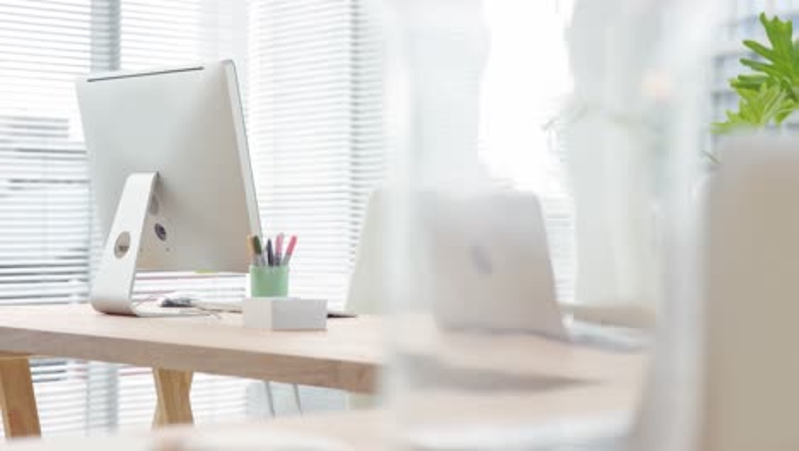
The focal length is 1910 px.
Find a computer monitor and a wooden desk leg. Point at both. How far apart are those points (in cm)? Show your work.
Computer monitor: pixel (166, 175), depth ≈ 395.7 cm
Wooden desk leg: pixel (173, 397), depth ≈ 417.0 cm
Difference in the image plane ≈ 47.9 cm
Depth difference = 417.0 - 395.7 = 21.3 cm
Distance = sqrt(difference in the image plane^2 + depth difference^2) = sqrt(47.9^2 + 21.3^2) = 52.4 cm
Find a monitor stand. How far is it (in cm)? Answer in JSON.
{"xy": [123, 248], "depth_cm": 402.5}
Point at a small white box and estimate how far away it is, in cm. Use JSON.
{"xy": [285, 313], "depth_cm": 362.0}
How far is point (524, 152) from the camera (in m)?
1.978
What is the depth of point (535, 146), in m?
1.984
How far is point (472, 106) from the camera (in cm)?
195.7
